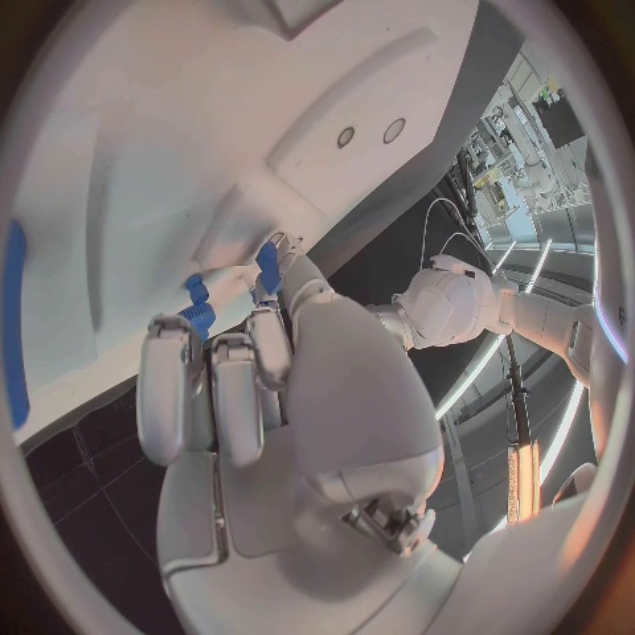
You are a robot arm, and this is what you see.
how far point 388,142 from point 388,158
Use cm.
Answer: That's roughly 3.1 cm.
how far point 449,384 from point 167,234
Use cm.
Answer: That's roughly 151.6 cm.
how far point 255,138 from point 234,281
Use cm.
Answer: That's roughly 12.7 cm.
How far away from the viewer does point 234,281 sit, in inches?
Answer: Around 6.7 in.
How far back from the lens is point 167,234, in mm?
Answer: 68 mm, roughly.
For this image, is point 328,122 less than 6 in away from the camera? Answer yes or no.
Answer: Yes.
